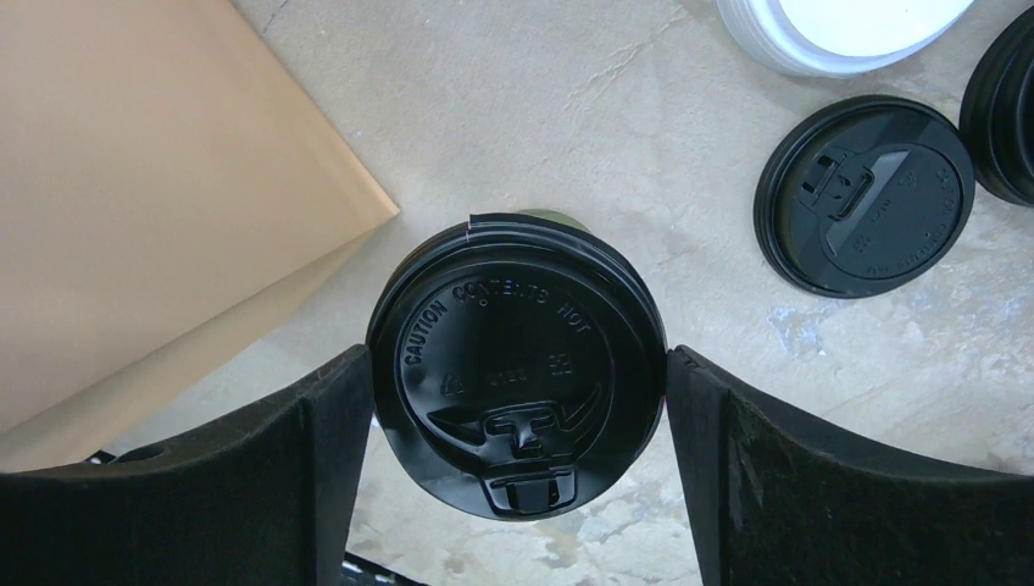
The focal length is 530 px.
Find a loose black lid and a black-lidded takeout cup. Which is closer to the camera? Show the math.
Loose black lid: at (863, 195), depth ≈ 22.4 cm
Black-lidded takeout cup: at (512, 329), depth ≈ 13.2 cm
Depths: 13.2 < 22.4
Closer to the camera: black-lidded takeout cup
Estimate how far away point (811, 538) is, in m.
0.070
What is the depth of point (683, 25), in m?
0.220
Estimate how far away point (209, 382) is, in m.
0.293
